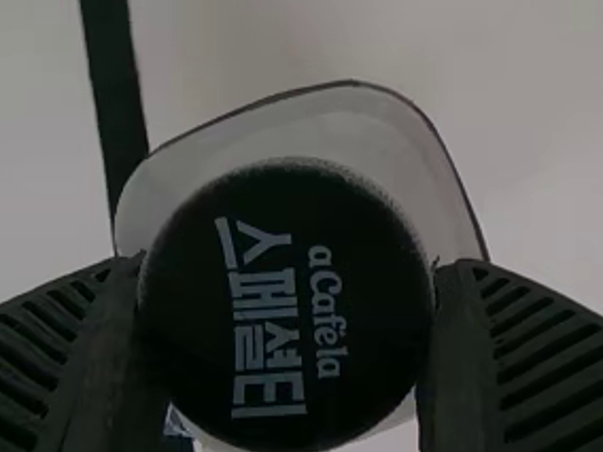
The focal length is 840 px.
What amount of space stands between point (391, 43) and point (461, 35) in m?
0.027

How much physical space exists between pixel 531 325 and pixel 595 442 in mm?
23

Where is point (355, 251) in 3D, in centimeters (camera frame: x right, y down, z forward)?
(0.7, 0.3, 10.5)

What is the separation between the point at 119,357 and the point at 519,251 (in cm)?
23.8

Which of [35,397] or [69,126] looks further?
[69,126]

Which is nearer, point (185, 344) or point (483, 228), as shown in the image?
point (185, 344)

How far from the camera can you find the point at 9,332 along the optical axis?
103 mm

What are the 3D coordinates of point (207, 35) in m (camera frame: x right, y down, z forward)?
(-0.036, -0.074, 0.324)

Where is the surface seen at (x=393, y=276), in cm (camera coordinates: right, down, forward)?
(1.2, 0.6, 10.5)

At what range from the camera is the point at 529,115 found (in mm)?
313

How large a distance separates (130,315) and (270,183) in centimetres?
2.5

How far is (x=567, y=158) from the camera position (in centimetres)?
31.2

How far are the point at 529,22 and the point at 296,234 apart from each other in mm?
240

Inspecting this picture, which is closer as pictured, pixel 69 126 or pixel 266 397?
pixel 266 397

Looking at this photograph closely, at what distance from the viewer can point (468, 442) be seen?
0.267 feet

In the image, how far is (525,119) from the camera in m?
0.314

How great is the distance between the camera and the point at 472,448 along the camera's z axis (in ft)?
0.264

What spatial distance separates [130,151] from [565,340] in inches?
9.91

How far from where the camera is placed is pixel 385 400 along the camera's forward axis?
10.7 cm

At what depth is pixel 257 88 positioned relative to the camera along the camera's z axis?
1.058ft

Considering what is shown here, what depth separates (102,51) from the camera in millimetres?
328
